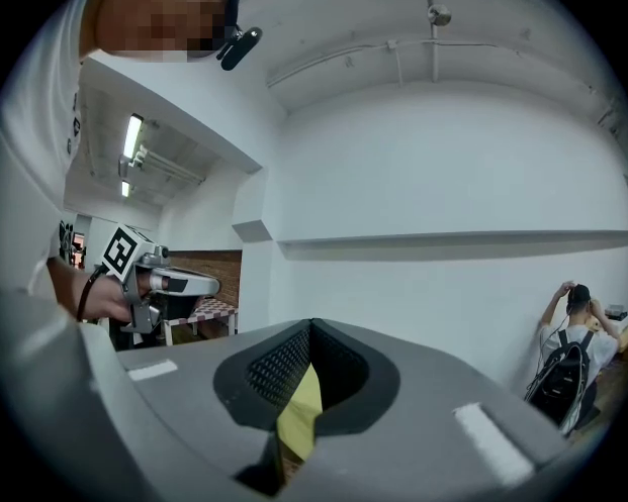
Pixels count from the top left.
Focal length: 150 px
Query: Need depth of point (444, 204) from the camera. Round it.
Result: Roughly 30 inches.
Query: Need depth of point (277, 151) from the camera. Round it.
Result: Roughly 57 inches.
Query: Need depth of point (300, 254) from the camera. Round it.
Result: Roughly 54 inches.
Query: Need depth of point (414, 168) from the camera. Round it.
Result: Roughly 34 inches.
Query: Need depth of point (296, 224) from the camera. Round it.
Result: Roughly 49 inches.
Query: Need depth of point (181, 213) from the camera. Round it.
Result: Roughly 116 inches.
